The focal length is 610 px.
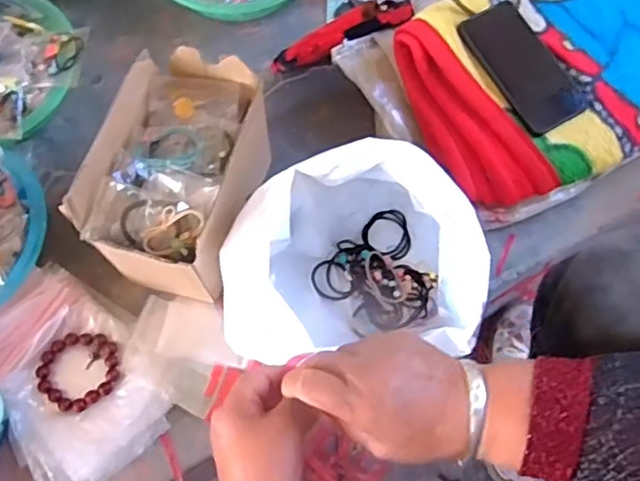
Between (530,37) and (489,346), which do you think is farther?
(489,346)

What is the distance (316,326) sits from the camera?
2.206 ft

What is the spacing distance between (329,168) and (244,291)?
0.468 feet

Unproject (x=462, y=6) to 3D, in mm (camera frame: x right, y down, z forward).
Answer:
(169, -279, 724)

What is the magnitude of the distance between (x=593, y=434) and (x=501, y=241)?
399mm

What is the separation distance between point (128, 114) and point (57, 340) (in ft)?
0.845

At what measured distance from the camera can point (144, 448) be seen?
0.623 metres

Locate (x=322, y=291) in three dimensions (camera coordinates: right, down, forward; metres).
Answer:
(0.003, 0.058, 0.691)

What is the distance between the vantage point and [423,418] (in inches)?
14.57

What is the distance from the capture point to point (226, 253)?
58.3 cm

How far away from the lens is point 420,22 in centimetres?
71.0

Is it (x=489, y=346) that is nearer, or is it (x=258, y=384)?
(x=258, y=384)

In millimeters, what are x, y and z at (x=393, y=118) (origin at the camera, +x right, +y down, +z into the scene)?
(88, -145, 721)

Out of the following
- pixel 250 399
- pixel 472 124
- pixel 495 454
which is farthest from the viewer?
pixel 472 124

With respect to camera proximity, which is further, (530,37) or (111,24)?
(111,24)

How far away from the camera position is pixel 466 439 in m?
0.373

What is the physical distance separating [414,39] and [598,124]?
233 mm

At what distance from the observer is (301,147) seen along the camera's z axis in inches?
30.91

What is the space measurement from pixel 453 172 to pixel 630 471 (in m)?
0.416

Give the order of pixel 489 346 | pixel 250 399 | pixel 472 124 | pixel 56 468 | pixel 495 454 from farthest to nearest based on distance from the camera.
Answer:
1. pixel 489 346
2. pixel 472 124
3. pixel 56 468
4. pixel 250 399
5. pixel 495 454

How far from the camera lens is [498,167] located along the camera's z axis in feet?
2.296

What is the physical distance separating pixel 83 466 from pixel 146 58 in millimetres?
416

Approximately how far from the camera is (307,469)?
774 millimetres
